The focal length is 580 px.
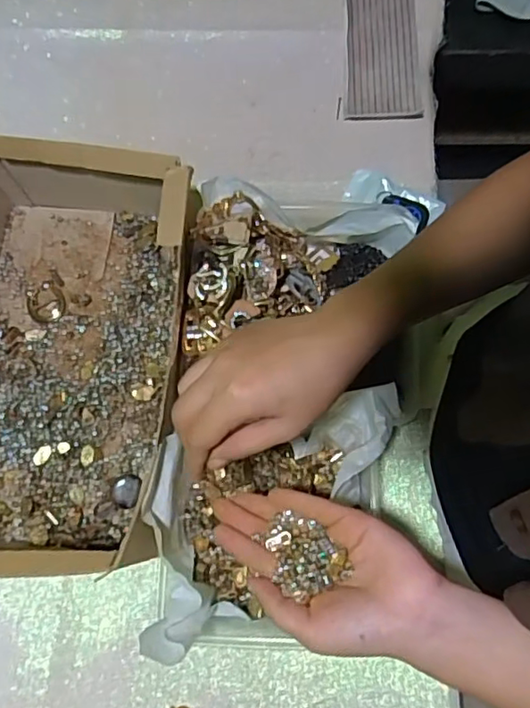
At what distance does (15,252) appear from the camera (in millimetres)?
592

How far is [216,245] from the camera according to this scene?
499mm

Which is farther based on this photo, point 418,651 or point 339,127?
point 339,127

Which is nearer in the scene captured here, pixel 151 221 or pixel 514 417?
pixel 514 417

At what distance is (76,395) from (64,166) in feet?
0.665

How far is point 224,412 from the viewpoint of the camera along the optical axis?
12.99 inches

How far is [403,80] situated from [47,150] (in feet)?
1.182

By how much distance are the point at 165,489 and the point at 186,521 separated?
5.0 centimetres

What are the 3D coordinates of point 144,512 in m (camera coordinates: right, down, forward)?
(-0.084, 0.111, 0.430)

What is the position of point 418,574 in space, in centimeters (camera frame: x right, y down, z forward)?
(9.0, 12.7, 34.2)

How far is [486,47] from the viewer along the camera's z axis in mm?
734

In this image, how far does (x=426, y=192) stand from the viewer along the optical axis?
1.872ft

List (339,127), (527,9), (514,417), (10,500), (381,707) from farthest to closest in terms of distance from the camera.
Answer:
(527,9) > (339,127) > (10,500) > (381,707) > (514,417)

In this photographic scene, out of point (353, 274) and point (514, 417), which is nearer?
point (514, 417)

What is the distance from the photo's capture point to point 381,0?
600 mm

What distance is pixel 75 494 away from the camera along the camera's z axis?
0.528 metres

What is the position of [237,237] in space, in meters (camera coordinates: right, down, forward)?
(-0.022, -0.100, 0.491)

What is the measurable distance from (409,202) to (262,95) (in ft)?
0.649

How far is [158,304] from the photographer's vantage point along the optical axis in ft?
1.833

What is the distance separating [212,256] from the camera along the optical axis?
50.1cm

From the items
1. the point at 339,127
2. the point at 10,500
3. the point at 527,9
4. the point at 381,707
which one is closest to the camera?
the point at 381,707

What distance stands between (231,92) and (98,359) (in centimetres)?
31.4

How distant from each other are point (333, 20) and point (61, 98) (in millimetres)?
303
